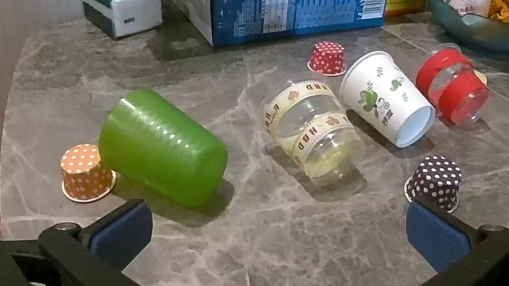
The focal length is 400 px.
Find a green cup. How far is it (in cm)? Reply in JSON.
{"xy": [150, 141], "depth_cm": 26.8}
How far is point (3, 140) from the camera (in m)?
0.338
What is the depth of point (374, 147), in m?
0.372
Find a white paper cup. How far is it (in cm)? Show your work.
Pixel: (376, 89)
Edges: (352, 65), (422, 135)
Apparent size = sqrt((422 - 352)**2 + (135 - 65)**2) = 99 px
Physical size ~ 9.7 cm
Distance = focal length * physical size / apparent size = 400 * 9.7 / 99 = 39.2 cm
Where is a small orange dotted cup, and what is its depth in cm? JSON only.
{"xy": [85, 180], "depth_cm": 28.0}
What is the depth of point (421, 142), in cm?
38.0
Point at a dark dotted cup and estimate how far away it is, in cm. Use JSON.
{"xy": [435, 182], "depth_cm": 29.0}
